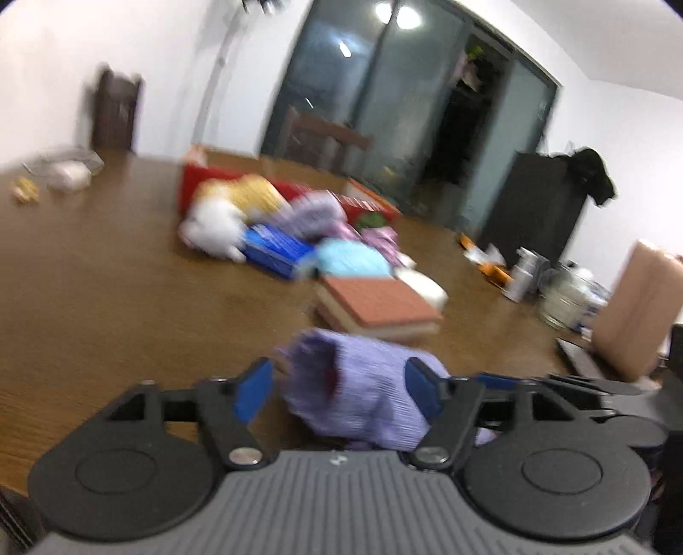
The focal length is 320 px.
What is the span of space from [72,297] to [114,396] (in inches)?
4.18

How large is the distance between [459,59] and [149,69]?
215.7 centimetres

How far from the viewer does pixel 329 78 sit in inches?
73.94

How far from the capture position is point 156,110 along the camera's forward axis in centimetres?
135.6

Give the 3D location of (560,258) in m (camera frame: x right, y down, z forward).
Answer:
(0.556, -0.066, 0.668)

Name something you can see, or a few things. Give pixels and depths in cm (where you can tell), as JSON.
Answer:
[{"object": "jar", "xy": [564, 302], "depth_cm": 49.8}, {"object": "cloth", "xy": [363, 384], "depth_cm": 15.0}, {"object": "tan box", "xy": [640, 308]}]

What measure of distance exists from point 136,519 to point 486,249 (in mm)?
913

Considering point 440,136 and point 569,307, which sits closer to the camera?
point 569,307

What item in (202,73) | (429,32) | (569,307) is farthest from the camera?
(429,32)

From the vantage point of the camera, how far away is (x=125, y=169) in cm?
49.7

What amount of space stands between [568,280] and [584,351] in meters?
0.169

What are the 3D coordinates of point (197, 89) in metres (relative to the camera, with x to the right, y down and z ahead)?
(-0.888, -1.207, 1.565)

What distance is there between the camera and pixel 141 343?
17.7 centimetres

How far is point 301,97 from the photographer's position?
1902 mm

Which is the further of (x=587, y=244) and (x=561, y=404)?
(x=587, y=244)

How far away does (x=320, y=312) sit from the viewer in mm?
281

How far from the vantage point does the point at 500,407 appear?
0.263 feet

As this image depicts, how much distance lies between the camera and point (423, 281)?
1.165 ft
